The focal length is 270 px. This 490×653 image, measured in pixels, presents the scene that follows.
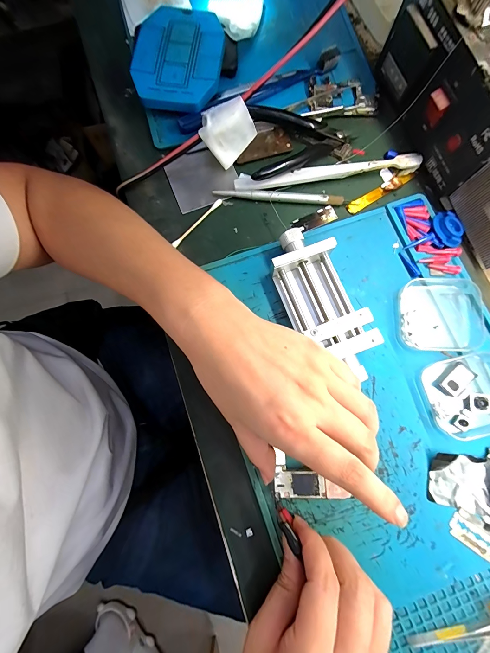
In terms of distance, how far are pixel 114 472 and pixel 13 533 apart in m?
0.124

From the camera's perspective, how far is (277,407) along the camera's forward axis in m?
0.164

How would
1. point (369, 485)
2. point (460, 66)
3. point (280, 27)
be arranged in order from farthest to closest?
point (280, 27) → point (460, 66) → point (369, 485)

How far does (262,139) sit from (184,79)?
0.307 feet

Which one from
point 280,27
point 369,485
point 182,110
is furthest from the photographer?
point 280,27

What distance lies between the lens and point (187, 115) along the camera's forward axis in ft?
0.909

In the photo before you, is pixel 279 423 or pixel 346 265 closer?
pixel 279 423

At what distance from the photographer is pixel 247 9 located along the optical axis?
297 mm

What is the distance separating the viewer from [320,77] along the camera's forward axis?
0.962 ft

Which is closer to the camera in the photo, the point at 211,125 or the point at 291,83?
the point at 211,125

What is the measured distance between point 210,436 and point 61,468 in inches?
6.56

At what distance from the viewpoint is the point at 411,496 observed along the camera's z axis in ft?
0.723

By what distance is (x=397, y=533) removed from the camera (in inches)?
8.47

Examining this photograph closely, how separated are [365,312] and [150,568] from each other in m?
0.479

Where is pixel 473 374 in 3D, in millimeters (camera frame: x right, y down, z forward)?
(190, 40, 228)

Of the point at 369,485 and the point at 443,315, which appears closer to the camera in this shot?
the point at 369,485

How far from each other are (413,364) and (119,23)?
410mm

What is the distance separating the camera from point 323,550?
0.185 meters

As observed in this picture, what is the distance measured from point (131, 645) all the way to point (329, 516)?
1019 millimetres

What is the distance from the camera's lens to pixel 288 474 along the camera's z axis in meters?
0.218

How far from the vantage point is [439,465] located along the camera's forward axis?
0.222m

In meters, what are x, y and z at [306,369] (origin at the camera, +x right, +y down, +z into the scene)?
(0.040, 0.028, 0.180)

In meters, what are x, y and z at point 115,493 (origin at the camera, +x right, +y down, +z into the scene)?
(-0.160, 0.205, 0.338)
